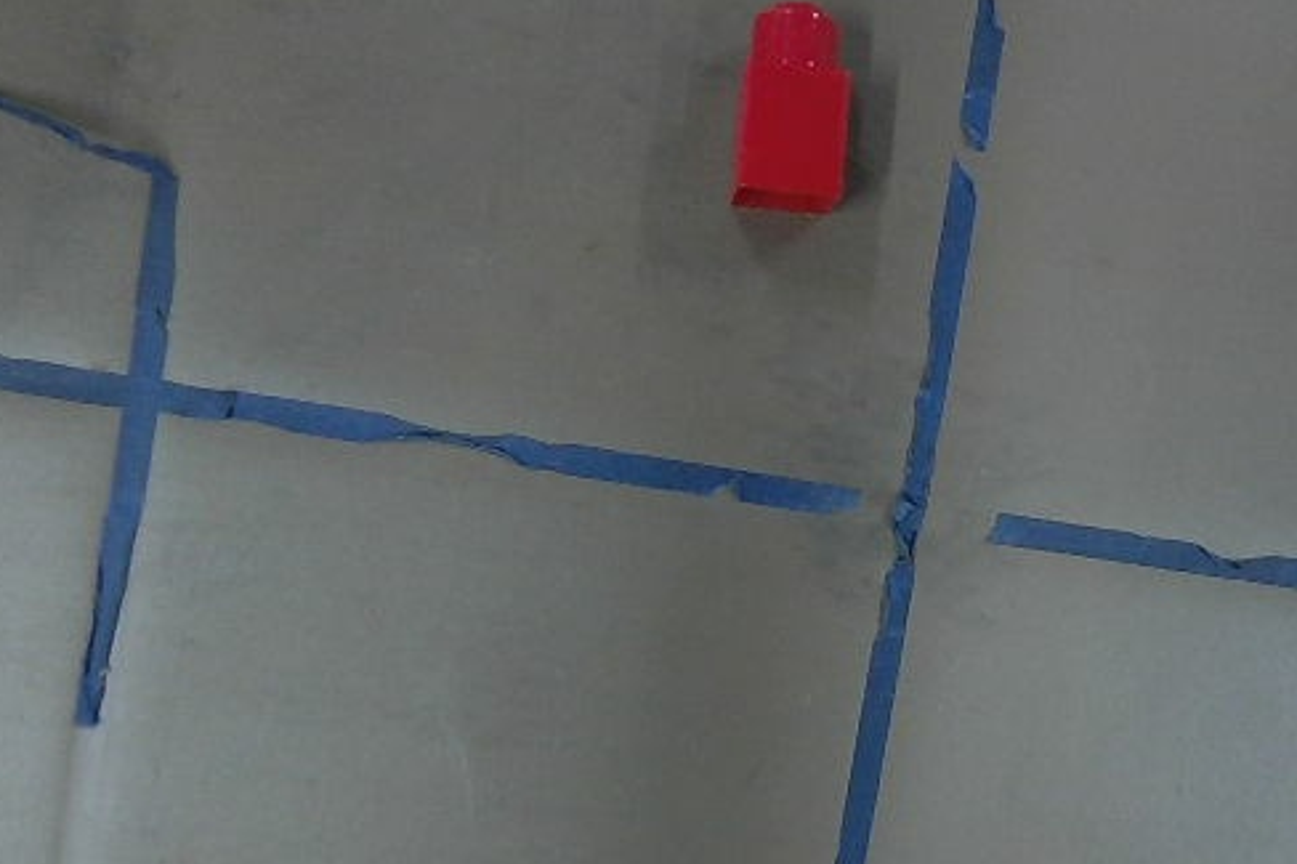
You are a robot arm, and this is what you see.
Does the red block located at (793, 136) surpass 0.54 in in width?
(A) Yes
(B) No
A
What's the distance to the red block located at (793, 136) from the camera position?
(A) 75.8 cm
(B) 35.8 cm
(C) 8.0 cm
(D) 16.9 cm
B
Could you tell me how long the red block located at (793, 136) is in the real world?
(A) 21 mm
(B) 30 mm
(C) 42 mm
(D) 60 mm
D
